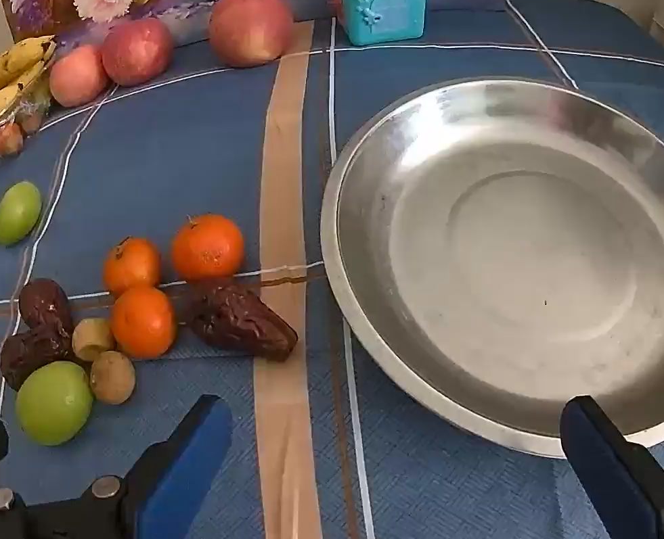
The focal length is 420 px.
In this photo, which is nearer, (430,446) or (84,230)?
(430,446)

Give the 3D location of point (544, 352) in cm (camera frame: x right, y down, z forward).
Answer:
(9.6, 3.8, 16.9)

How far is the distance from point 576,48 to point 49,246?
47.8cm

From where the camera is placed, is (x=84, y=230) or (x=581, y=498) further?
(x=84, y=230)

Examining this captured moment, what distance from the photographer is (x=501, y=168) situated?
0.750 feet

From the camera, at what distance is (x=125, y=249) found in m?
0.20

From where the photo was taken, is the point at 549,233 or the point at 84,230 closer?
the point at 549,233

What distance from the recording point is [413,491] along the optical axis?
0.485ft

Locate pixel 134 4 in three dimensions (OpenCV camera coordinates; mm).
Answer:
(-222, -279, 341)

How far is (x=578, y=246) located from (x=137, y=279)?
0.23 meters

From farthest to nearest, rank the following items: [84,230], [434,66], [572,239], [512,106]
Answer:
[434,66], [84,230], [512,106], [572,239]

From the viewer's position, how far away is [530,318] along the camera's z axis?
178 mm

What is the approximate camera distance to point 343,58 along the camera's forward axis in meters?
0.31

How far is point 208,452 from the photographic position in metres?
0.09

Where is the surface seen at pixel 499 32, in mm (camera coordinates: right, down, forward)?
(149, -229, 324)

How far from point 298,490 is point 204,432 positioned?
84mm

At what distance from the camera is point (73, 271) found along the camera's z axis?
0.24 m

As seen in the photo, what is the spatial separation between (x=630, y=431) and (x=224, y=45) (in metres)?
0.37

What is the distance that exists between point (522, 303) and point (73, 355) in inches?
9.16

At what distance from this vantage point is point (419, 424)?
0.532 feet

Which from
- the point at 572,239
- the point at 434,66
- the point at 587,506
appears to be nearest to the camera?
the point at 587,506

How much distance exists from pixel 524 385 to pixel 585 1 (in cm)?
50.9

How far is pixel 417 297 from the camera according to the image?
19.2cm
